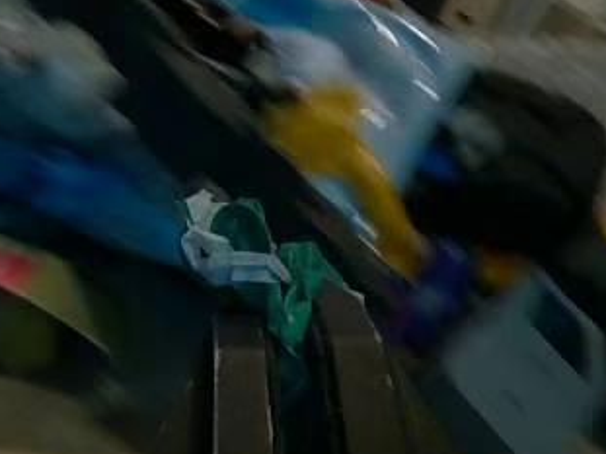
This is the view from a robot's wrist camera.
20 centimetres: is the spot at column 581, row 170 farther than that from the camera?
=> Yes
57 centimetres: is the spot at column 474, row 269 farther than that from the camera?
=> No
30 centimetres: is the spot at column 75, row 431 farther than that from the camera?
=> No
